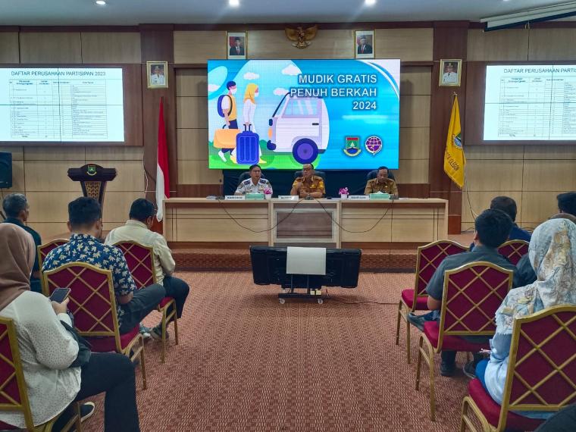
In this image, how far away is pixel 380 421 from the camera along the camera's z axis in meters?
2.15

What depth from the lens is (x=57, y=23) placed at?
22.4 ft

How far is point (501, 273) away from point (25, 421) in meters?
1.97

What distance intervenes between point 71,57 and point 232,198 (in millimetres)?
3836

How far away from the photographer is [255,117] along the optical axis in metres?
6.68

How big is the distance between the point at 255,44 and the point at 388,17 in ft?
6.56

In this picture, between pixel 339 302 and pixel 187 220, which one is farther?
pixel 187 220

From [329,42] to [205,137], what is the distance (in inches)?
94.5

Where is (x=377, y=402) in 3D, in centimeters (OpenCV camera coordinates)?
(47, 97, 233)

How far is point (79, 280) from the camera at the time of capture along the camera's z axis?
2072mm

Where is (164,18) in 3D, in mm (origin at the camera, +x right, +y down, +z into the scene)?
(-1810, -2901, 6566)

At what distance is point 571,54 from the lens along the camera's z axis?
6.72 meters

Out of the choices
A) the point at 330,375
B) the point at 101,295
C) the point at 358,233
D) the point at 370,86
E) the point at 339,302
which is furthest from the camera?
the point at 370,86

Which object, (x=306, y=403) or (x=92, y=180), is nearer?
(x=306, y=403)

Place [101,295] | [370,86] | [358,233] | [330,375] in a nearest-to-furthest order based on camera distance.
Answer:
[101,295], [330,375], [358,233], [370,86]

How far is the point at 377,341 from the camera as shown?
126 inches

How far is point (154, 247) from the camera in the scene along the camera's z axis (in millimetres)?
2834

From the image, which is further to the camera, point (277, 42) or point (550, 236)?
point (277, 42)

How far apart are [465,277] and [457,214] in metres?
5.08

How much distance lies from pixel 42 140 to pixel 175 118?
2.10 metres

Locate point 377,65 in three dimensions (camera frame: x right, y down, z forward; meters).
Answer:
(1.31, -2.21, 6.57)

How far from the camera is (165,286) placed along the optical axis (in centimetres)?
301

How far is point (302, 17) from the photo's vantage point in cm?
661
